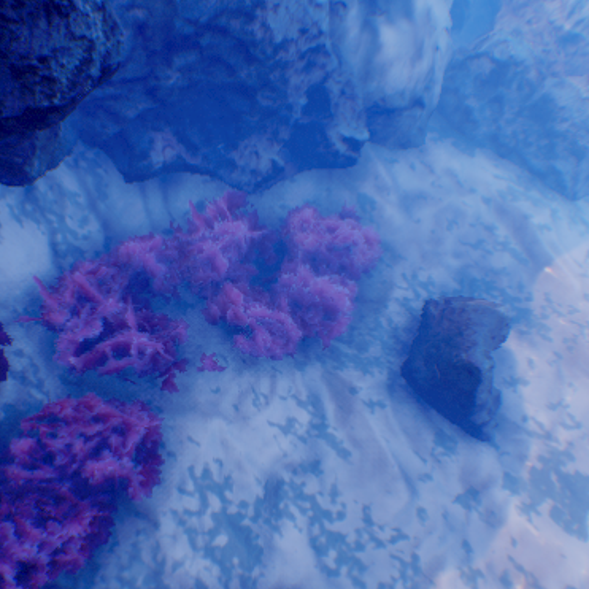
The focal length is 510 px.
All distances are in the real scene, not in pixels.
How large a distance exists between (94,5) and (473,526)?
24.5ft

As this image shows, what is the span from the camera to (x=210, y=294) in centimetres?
767

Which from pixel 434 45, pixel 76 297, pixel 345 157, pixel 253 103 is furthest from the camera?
pixel 434 45

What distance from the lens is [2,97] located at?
3313 millimetres

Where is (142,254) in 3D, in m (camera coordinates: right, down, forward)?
(-2.21, -0.56, 7.13)

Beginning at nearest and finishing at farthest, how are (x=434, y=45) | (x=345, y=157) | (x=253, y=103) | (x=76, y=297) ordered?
(x=76, y=297)
(x=253, y=103)
(x=345, y=157)
(x=434, y=45)

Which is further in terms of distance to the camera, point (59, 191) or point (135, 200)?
point (135, 200)

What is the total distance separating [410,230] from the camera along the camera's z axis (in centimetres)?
1020

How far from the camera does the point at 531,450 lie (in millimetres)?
8324

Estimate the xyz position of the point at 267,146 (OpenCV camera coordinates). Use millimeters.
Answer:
(-528, -2571, 9139)

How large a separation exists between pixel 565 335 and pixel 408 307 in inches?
112

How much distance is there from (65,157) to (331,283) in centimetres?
446

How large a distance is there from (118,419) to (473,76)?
10715mm

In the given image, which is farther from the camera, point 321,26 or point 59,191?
point 321,26

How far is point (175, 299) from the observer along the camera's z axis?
7.53 meters

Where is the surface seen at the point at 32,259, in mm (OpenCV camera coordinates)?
(-3519, -464, 6478)

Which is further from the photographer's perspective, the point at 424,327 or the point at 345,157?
the point at 345,157

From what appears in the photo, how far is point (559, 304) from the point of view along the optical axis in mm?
10039

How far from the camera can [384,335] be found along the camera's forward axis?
8.91 metres

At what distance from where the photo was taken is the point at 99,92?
7136 millimetres

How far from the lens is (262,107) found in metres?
8.59

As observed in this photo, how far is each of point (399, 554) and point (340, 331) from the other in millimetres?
3197

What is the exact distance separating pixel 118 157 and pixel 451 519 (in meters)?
7.33
